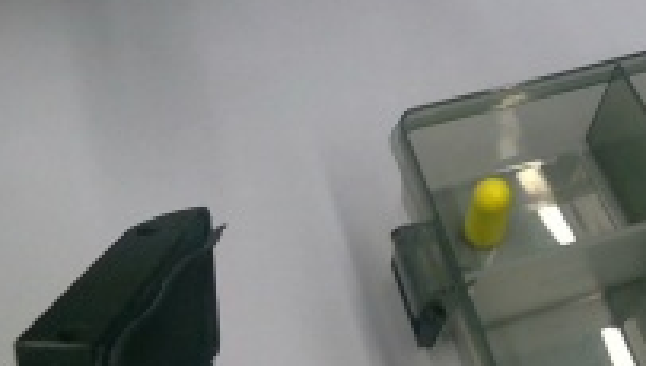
1. What depth would a depth sensor at the camera report for the surface at 440,256? I need it in centimetres.
16 centimetres
2. Which is the more faraway one, the surface at 501,364 or the surface at 144,84?
the surface at 144,84
3. Please estimate how far the surface at 440,256 lies from the surface at 106,84. I need it in centimetres.
15 centimetres
